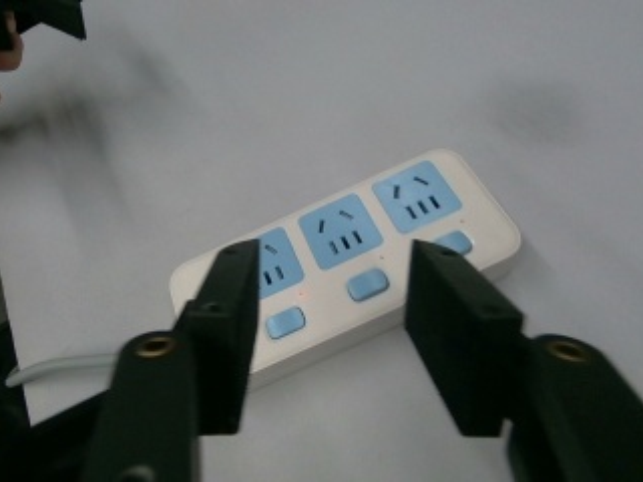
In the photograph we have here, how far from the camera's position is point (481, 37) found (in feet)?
1.031

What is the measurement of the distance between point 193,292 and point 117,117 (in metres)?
0.206

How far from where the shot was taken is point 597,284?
21.9 centimetres

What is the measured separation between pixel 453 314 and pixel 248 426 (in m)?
0.163

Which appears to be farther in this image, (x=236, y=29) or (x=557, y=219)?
(x=236, y=29)

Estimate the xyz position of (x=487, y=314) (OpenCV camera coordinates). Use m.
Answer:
(0.028, 0.012, 0.075)

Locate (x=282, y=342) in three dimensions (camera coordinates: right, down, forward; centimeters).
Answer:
(-1.8, 4.7, 20.0)

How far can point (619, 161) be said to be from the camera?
9.78 inches

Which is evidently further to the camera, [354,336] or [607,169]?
[607,169]

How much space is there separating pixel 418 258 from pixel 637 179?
20.1 cm

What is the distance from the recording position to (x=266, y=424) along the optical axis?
0.697ft

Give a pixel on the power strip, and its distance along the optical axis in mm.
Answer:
(348,262), 213 mm

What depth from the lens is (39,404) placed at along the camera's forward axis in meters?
0.235

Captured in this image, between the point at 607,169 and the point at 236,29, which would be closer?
the point at 607,169

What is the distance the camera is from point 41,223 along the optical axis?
30.2cm

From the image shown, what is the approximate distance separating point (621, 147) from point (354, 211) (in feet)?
0.512

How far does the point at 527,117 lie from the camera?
27.4cm

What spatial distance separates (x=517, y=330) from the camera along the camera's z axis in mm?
74
